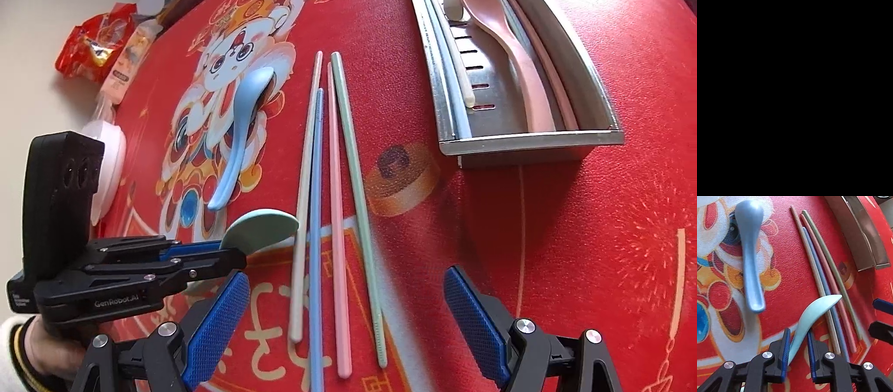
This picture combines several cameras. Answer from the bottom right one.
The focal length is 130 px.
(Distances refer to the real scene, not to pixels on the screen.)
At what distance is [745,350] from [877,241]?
0.307 meters

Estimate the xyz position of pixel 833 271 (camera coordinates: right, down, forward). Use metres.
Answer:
(0.055, -0.032, 0.172)

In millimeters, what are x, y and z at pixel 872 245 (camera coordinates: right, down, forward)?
(174, -112, 233)

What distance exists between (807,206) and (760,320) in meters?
0.192

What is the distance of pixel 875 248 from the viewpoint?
9.07 inches

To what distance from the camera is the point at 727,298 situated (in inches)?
4.31

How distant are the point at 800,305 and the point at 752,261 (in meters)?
0.071

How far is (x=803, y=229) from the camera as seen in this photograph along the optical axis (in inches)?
6.30

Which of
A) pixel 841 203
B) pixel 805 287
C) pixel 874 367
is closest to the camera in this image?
pixel 874 367

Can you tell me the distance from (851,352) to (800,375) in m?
0.092

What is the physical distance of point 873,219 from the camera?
329 mm

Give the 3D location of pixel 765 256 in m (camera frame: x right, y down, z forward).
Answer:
(-0.032, -0.042, 0.134)

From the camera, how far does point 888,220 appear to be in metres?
1.173

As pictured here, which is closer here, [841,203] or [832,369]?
[832,369]

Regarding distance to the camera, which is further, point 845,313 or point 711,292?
point 845,313

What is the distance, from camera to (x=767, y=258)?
13.4 centimetres

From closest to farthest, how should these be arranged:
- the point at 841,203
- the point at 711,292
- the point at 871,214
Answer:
the point at 711,292 → the point at 841,203 → the point at 871,214

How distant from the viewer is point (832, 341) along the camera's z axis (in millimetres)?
156

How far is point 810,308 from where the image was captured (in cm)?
12.3

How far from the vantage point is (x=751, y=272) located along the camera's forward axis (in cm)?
11.6

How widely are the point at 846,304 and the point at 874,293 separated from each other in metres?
0.101

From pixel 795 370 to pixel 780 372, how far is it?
7.2 cm

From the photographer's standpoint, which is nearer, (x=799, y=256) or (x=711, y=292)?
(x=711, y=292)
